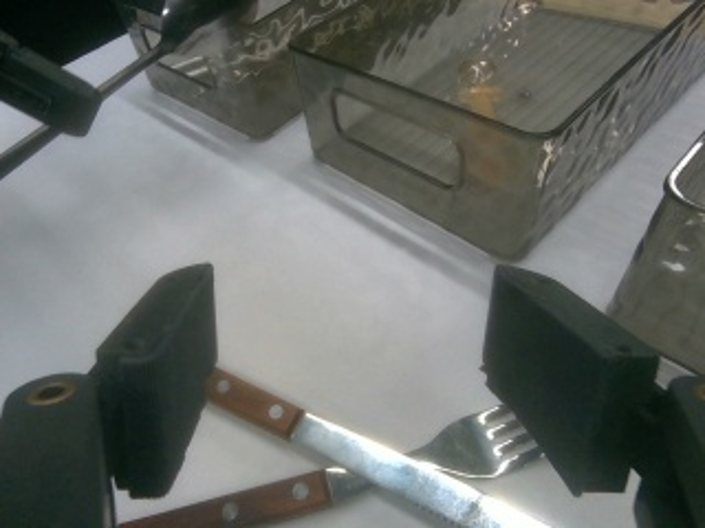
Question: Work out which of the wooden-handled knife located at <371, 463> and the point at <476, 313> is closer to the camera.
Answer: Going with the wooden-handled knife located at <371, 463>.

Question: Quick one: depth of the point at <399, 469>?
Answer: About 18.3 centimeters.

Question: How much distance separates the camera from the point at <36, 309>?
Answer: Depth: 25.3 centimeters.

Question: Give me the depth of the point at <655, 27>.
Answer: Somewhere near 36.6 centimeters.

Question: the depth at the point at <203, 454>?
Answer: Estimated at 19.4 centimeters.

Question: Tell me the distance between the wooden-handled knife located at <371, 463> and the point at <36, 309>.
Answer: About 20.4 centimeters.

